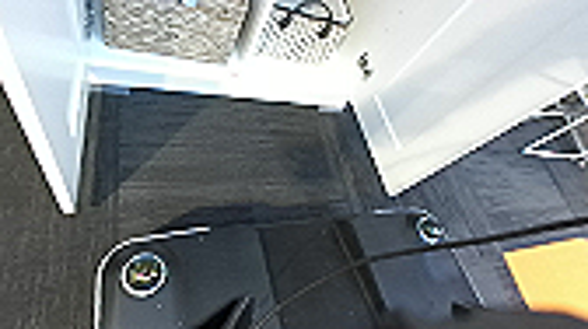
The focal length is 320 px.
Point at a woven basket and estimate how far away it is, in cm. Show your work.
Position in the image: (169, 26)
Opposite edges: (106, 31), (236, 31)
Size in pixels = 236 - 106 = 130 px
Physical size ~ 30.3 cm
Depth = focal length * physical size / size in pixels = 320 * 30.3 / 130 = 74.6 cm
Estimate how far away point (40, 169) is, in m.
0.669
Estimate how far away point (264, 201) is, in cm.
86.4
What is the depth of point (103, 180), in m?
0.715
